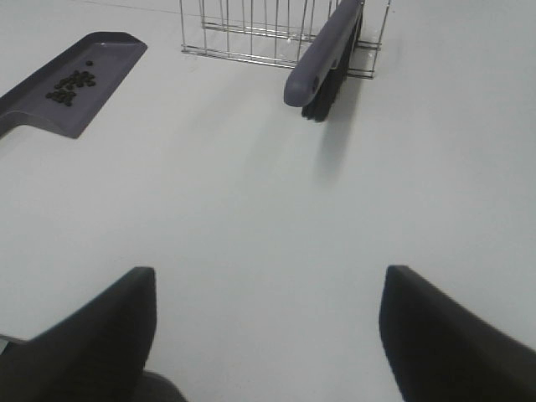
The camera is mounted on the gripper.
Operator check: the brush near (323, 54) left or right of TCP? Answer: right
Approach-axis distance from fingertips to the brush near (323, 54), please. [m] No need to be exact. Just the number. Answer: 0.35
